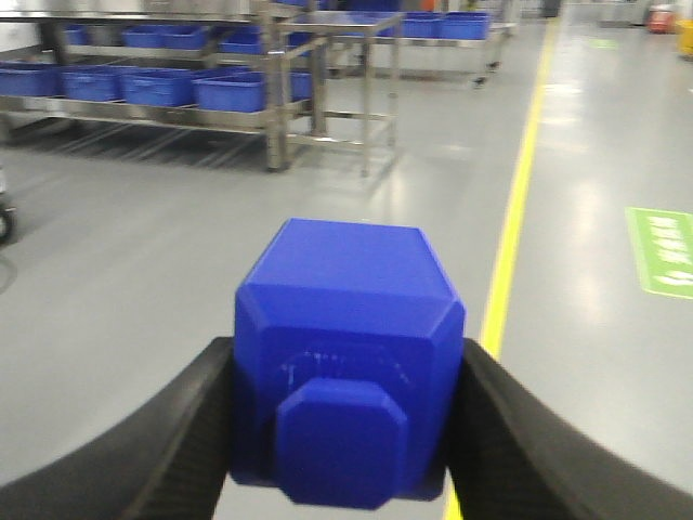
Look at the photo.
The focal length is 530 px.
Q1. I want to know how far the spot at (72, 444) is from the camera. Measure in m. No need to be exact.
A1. Approx. 1.4 m

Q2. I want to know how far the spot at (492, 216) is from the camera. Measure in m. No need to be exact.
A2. Approx. 2.5 m

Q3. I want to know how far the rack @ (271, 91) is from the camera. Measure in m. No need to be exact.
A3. Approx. 2.9 m

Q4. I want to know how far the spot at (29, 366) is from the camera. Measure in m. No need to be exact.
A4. Approx. 1.6 m

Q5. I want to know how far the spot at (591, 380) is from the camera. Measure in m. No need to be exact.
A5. Approx. 1.5 m

